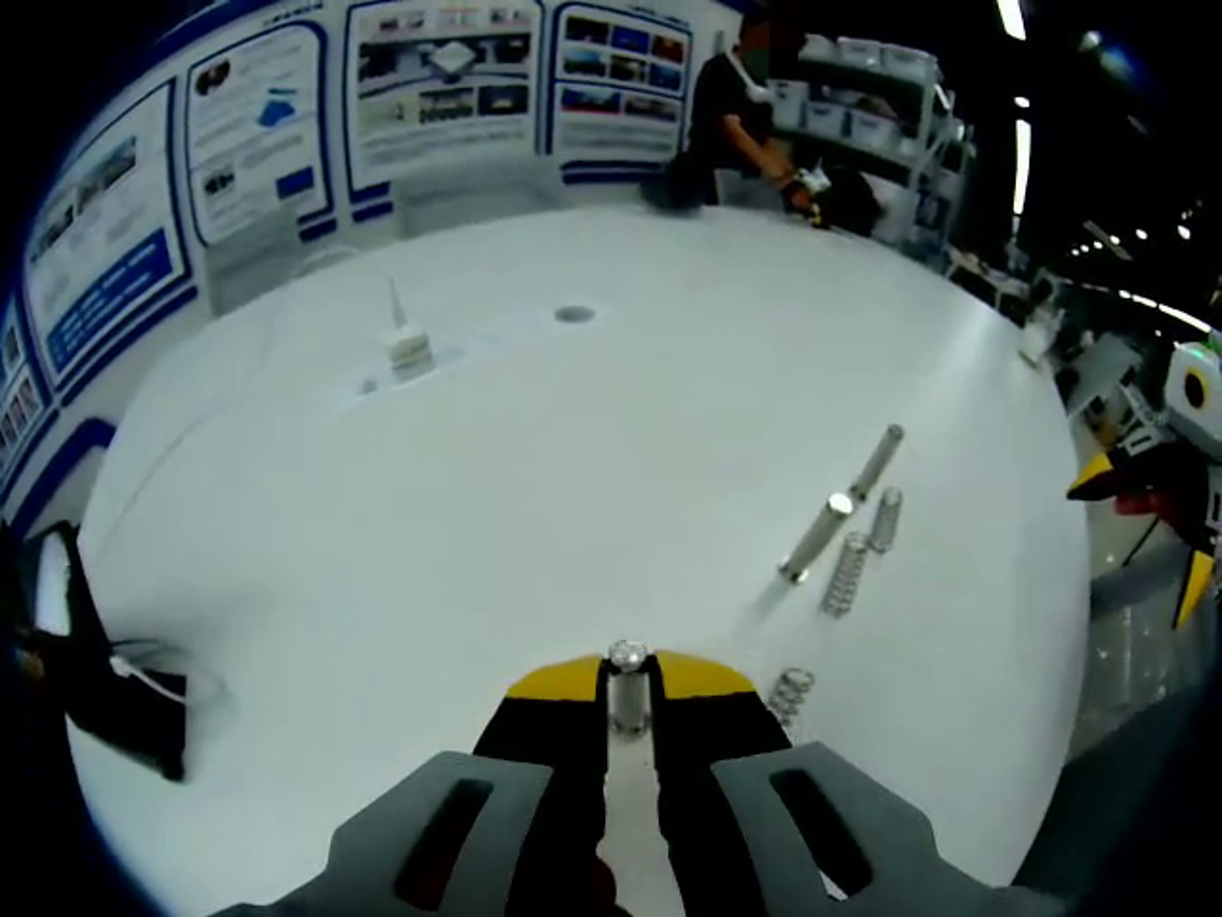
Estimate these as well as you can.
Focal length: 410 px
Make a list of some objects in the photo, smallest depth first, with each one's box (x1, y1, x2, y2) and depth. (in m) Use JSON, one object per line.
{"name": "metal spring", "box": [768, 667, 815, 728], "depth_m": 0.153}
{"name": "metal spring", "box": [821, 533, 869, 617], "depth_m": 0.180}
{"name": "metal spring", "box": [869, 487, 903, 554], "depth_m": 0.216}

